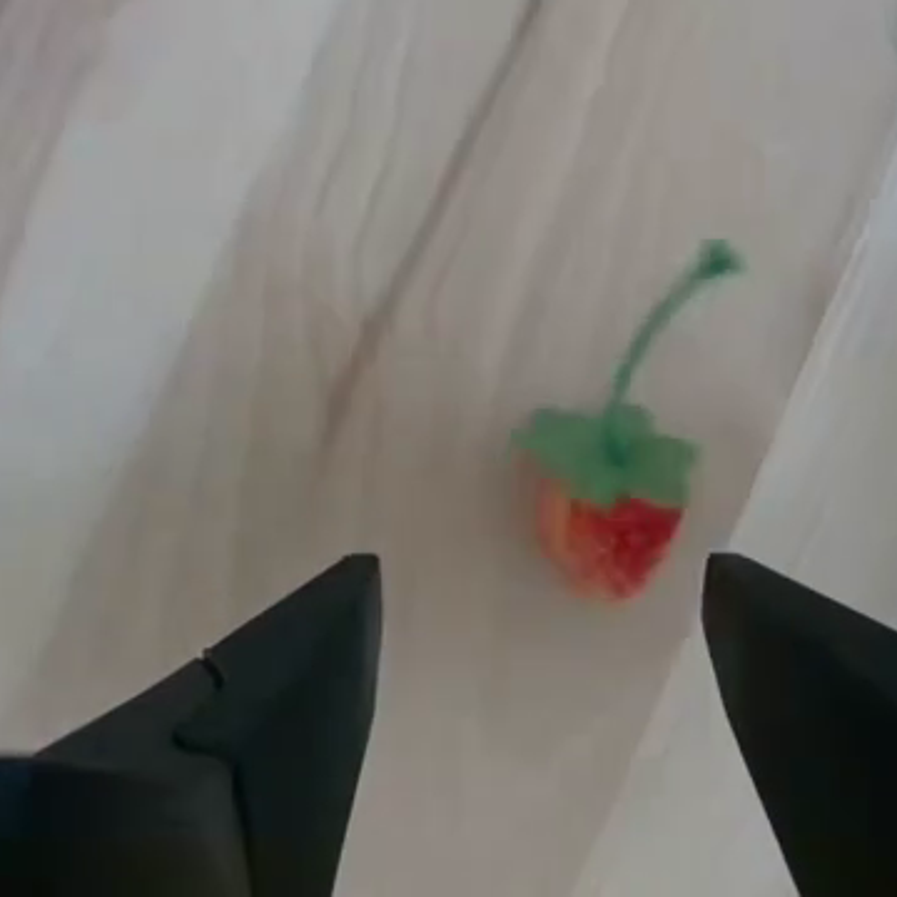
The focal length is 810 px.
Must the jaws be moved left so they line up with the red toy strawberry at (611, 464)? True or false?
false
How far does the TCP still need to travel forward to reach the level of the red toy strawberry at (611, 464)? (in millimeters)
25 mm
